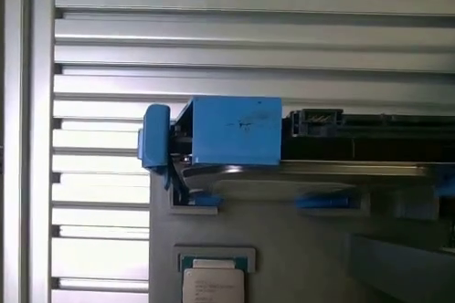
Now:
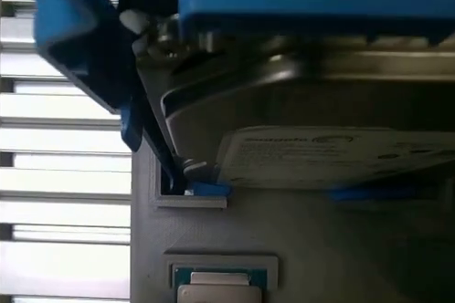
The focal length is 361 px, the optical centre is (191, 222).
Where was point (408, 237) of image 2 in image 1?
[350, 234]
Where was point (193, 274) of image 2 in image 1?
[194, 261]
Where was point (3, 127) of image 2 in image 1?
[55, 154]
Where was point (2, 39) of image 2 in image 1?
[54, 90]
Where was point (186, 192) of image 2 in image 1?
[190, 202]
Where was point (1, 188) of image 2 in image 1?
[53, 199]
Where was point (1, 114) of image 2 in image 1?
[53, 145]
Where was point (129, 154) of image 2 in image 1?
[146, 174]
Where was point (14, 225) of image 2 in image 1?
[61, 226]
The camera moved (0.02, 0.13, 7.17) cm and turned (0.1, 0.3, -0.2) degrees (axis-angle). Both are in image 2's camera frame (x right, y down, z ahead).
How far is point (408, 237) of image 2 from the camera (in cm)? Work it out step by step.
Match in image 1: (350, 234)
Lens distortion: small
Corrected for the turn = (350, 234) rotated by (-0.1, -0.3, 0.2) degrees = (348, 235)
Parallax in x = 348 - 408 = -60 px
Pixels from centre = 348 - 191 = 157 px
Depth = (focal length · move right - pixels from centre · move ahead) / parallax = (361 · 0.02 - 157 · 7.17) / (-60) = (7.22 - 1125.69) / (-60) = -1118.47 / (-60) = 18.6 cm
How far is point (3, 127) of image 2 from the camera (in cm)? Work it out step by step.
Match in image 1: (55, 154)
Lens distortion: small
Corrected for the turn = (55, 154) rotated by (-0.1, -0.3, 0.2) degrees = (53, 154)
Parallax in x = 53 - 3 = 50 px
Pixels from centre = 53 - 191 = -138 px
Depth = (focal length · move right - pixels from centre · move ahead) / parallax = (361 · 0.02 - (-138) · 7.17) / 50 = (7.22 - (-989.46)) / 50 = 996.68 / 50 = 19.9 cm
